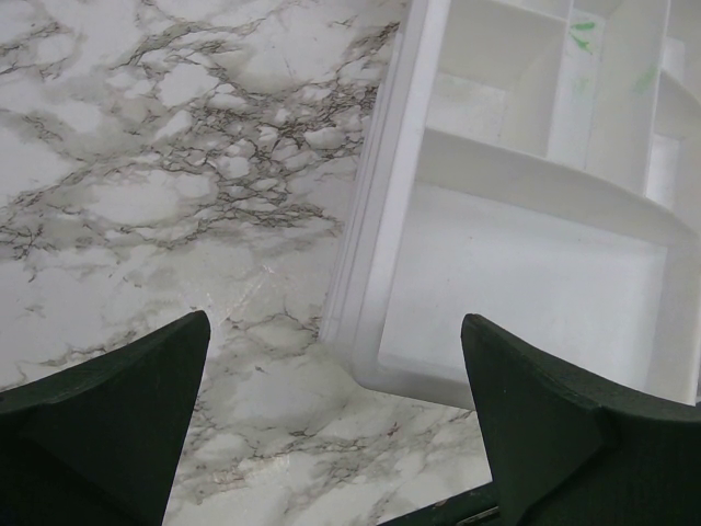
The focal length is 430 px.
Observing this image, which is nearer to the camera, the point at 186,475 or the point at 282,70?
the point at 186,475

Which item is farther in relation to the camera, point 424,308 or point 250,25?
point 250,25

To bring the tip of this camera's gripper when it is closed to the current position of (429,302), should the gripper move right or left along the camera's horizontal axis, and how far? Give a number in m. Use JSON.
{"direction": "right", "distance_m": 0.044}

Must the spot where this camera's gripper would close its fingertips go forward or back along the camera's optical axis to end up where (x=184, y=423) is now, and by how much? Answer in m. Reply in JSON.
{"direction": "back", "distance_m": 0.020}

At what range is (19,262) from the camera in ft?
1.248

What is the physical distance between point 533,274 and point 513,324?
0.093 feet

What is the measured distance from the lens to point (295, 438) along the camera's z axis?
15.35 inches

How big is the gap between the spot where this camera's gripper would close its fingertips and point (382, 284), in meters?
0.021

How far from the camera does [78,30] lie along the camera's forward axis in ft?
1.350

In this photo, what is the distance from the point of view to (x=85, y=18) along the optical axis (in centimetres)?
41.4

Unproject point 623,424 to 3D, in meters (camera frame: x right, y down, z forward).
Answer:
(0.039, 0.023, 0.062)

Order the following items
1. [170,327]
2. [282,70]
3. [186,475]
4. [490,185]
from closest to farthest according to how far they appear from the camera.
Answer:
[170,327], [490,185], [186,475], [282,70]

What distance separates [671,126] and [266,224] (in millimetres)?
314

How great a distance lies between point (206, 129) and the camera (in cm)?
41.4

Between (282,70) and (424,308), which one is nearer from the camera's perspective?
(424,308)

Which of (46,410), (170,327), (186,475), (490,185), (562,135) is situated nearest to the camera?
(46,410)

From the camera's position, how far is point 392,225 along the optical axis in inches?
5.92

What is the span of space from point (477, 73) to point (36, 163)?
15.60 inches

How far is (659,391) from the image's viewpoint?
21.4 cm

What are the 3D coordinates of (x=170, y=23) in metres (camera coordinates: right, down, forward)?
(-0.183, -0.244, 0.423)

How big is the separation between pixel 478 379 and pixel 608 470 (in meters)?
0.066

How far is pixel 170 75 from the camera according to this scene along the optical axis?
41.6 cm

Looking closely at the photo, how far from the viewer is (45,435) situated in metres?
0.070

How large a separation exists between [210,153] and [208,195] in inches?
1.62

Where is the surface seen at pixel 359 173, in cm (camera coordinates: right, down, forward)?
(0.6, -9.3, 42.3)

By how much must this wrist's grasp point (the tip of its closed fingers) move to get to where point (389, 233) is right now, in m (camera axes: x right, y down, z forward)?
(0.019, -0.031, 0.001)

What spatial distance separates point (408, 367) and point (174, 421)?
7.5cm
